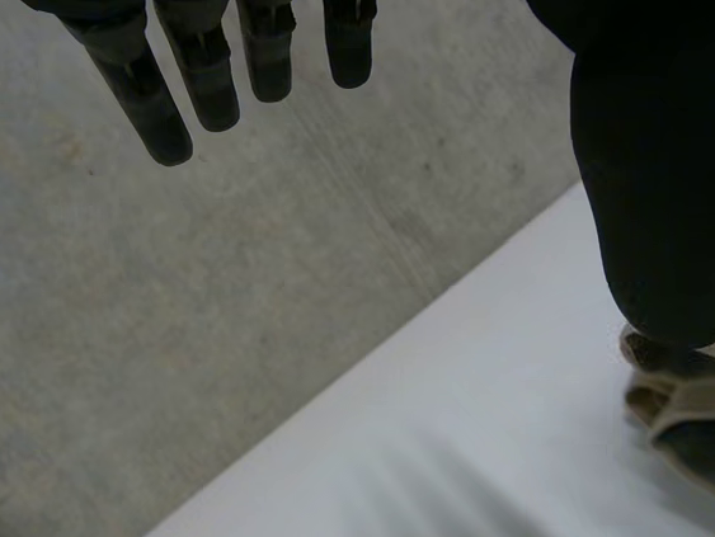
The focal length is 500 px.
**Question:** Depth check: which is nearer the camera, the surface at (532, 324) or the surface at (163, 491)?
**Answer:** surface at (532, 324)

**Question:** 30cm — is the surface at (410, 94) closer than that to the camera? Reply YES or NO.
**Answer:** NO

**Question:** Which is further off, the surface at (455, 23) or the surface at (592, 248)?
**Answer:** surface at (455, 23)

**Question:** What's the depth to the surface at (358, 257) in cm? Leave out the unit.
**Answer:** 65.0

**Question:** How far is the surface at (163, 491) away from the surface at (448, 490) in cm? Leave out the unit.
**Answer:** 39.4

